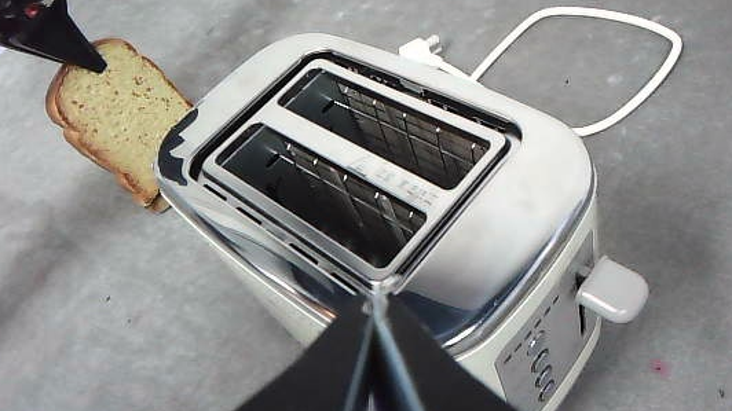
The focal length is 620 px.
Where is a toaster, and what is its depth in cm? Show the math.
Pixel: (351, 171)
Opposite edges: (167, 136), (645, 299)
Size in pixels = √((645 - 167)² + (299 - 136)²) = 505 px
Real size ≈ 28.8 cm
Depth = focal length · real size / size in pixels = 620 · 28.8 / 505 = 35.4 cm
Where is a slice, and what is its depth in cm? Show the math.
Pixel: (116, 113)
Opposite edges: (92, 160), (164, 77)
Size in pixels = √((164 - 92)² + (160 - 77)²) = 110 px
Real size ≈ 9.9 cm
Depth = focal length · real size / size in pixels = 620 · 9.9 / 110 = 55.8 cm
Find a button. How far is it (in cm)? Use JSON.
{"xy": [541, 360], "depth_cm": 32.3}
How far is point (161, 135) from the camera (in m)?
0.59
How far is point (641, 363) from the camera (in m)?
0.41
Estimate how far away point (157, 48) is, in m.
0.81
